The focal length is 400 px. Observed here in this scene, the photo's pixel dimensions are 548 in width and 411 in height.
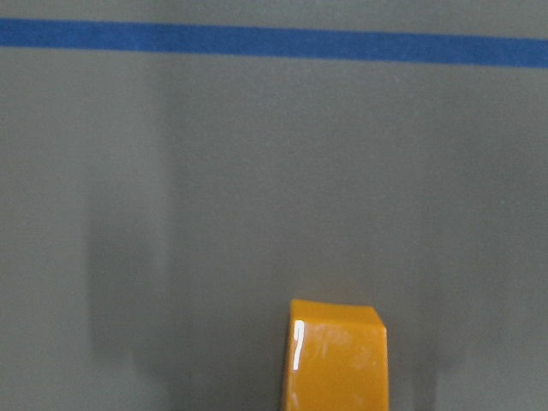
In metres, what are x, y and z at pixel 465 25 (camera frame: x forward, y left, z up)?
(0.138, -0.067, 0.063)

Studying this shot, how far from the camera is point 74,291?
149mm

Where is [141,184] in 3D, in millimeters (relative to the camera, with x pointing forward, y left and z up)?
(145, 49, 7)

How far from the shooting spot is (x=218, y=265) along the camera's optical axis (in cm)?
14.7

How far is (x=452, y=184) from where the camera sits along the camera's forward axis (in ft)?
0.470

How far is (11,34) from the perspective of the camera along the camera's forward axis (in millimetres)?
141

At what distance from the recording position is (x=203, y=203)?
0.145 meters

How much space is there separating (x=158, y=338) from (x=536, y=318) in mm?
142

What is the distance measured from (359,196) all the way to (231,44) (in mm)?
71

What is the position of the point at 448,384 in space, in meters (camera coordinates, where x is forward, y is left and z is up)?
(0.150, -0.066, -0.069)

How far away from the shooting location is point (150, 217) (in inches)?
5.75

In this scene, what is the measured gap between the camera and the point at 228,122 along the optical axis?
0.143 m

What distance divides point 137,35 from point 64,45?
2.7cm

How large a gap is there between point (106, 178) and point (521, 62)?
15.4cm

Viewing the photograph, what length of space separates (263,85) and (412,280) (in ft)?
0.295

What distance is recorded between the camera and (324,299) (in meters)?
0.148

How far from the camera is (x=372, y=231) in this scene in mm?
145

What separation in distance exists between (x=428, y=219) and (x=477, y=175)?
2.3cm
